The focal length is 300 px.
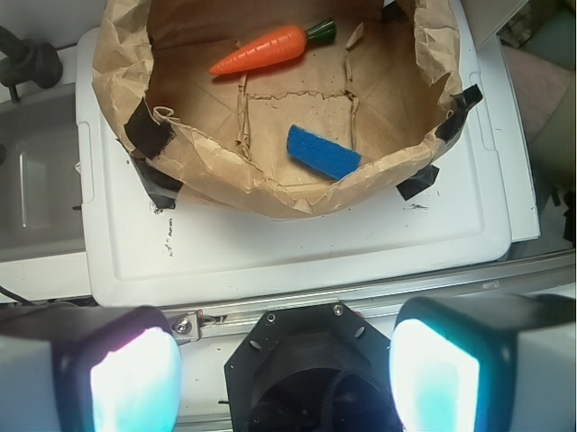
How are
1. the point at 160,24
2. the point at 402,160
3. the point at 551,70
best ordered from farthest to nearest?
the point at 551,70, the point at 160,24, the point at 402,160

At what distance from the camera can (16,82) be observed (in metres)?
0.289

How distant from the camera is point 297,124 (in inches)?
11.46

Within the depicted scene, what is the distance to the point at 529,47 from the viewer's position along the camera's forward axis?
1.435 ft

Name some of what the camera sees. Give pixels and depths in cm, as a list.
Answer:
- rolled-down brown paper bag (217,171): 16.6 cm
- blue sponge (323,151): 26.9 cm
- white tray (297,256): 28.2 cm
- carrot (266,49): 27.5 cm

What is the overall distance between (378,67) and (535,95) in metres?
0.340

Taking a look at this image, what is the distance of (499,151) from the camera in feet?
0.934

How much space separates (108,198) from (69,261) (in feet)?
0.269

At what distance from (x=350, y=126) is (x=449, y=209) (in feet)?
0.411

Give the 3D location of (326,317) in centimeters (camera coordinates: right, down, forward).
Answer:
(4.7, 8.7, 26.5)

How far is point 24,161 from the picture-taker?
32.6 cm

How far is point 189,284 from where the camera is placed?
0.928ft

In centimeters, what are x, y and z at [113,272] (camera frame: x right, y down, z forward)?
(-15.8, 5.1, 28.5)

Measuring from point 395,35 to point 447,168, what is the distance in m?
0.141

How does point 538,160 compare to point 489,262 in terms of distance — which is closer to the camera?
point 489,262

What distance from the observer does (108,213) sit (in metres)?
0.289

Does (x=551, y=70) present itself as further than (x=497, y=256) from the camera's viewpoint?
Yes

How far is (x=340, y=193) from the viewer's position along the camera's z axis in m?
0.159
